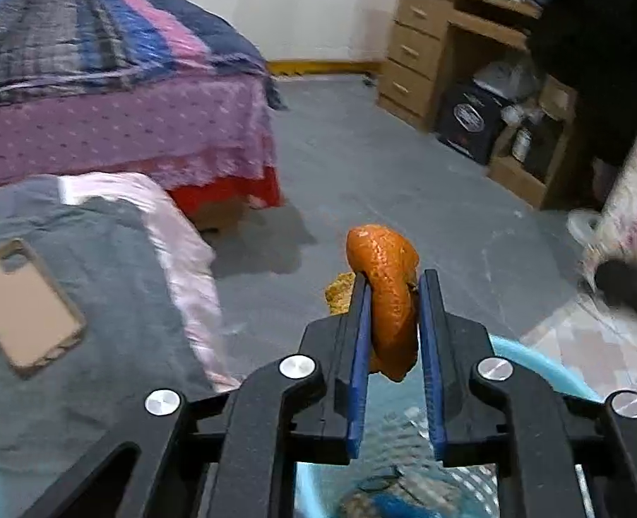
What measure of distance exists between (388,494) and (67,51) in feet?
3.287

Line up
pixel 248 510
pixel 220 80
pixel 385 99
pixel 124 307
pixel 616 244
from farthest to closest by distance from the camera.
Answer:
pixel 385 99, pixel 616 244, pixel 220 80, pixel 124 307, pixel 248 510

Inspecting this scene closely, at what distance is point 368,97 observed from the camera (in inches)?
89.92

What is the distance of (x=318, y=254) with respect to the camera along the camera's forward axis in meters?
1.203

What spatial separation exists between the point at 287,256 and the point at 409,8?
4.719 ft

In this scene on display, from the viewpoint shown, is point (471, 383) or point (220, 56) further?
point (220, 56)

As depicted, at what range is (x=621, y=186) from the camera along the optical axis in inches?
38.15

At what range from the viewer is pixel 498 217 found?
57.38 inches

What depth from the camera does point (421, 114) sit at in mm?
1957

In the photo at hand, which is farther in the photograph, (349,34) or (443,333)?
(349,34)

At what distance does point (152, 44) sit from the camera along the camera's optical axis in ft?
2.825

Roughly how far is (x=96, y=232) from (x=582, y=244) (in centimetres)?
149.9

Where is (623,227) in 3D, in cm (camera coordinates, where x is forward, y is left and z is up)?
(95.9, -80.6, 5.5)

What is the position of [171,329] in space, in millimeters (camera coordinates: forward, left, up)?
(326, 115, -58)

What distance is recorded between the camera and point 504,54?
1732mm

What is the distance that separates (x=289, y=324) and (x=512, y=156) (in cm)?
122.4

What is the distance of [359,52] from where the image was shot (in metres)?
2.516

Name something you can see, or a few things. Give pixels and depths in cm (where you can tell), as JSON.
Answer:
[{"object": "wooden desk", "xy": [452, 46], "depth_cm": 172.6}, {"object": "big bed", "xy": [41, 81], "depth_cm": 70.5}, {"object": "tan phone case", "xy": [23, 305]}]
